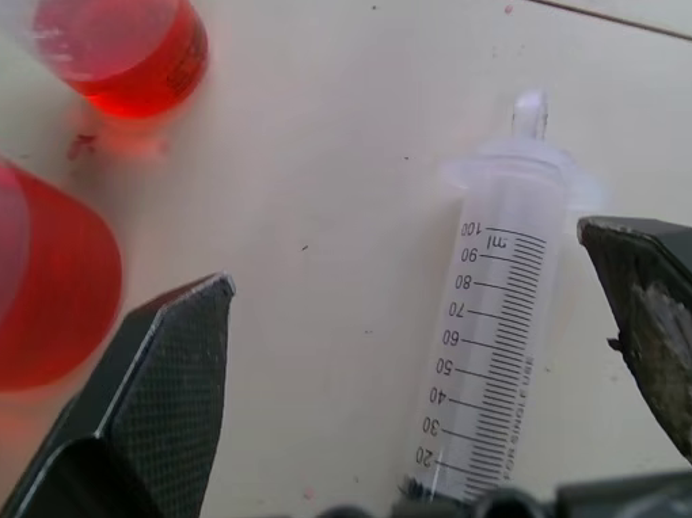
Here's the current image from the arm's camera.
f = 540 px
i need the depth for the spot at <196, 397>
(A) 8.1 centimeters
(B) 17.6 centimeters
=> A
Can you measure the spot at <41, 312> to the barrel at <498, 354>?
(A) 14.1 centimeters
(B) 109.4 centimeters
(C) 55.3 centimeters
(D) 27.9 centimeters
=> A
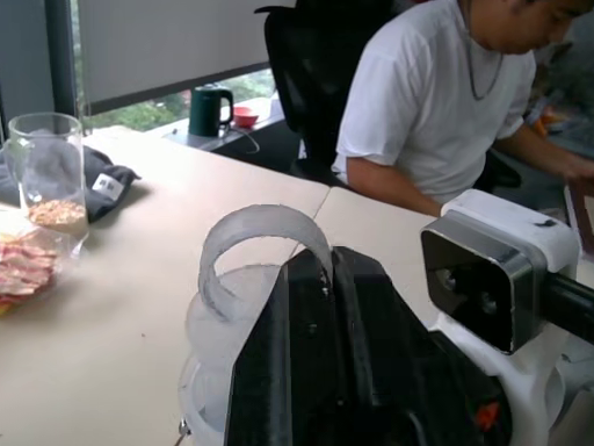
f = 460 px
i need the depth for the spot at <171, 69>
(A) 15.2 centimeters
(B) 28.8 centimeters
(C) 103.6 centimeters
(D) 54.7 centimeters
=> C
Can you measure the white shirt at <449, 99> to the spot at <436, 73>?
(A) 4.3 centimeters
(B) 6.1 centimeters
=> B
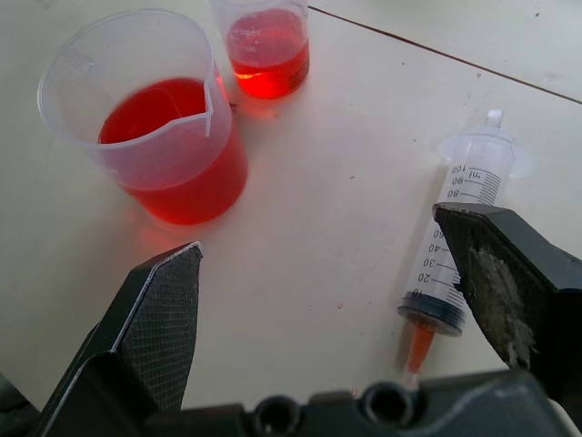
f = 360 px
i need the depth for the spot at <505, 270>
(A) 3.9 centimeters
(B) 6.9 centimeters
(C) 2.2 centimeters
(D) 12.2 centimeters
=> B
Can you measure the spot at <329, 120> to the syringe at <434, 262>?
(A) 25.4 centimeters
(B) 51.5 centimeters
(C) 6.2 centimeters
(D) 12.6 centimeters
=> D
